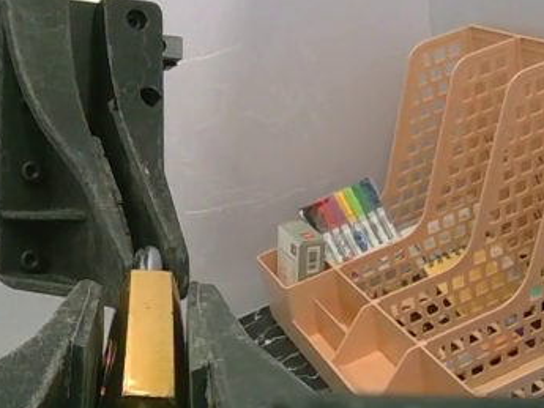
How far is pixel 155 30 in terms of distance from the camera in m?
0.239

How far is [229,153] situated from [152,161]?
64.3cm

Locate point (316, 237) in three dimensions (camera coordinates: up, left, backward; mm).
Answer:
(-37, -46, -772)

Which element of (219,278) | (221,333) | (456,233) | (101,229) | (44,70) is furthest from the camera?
(219,278)

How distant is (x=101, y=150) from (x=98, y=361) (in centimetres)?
8.7

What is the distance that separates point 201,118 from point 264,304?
0.935ft

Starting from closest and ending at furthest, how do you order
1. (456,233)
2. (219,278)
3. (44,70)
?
(44,70)
(456,233)
(219,278)

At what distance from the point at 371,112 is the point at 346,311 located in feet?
0.908

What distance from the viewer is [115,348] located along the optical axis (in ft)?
0.398

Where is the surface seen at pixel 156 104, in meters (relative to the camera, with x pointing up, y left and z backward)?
(0.033, 0.038, -0.223)

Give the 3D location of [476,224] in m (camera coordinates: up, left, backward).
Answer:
(-0.021, -0.207, -0.735)

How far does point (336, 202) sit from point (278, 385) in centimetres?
76.9

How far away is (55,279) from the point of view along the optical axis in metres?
0.209

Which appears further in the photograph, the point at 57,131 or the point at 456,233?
the point at 456,233

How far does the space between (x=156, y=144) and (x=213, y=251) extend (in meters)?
0.682

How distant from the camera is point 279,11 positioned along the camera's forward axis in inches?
31.74

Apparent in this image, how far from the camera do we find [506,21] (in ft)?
2.597

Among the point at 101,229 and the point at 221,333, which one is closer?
the point at 221,333

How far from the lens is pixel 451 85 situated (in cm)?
75.9

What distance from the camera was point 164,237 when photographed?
0.613 feet

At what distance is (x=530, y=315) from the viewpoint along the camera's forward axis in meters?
0.712

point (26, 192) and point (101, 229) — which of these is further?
point (26, 192)

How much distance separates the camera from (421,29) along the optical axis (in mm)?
901
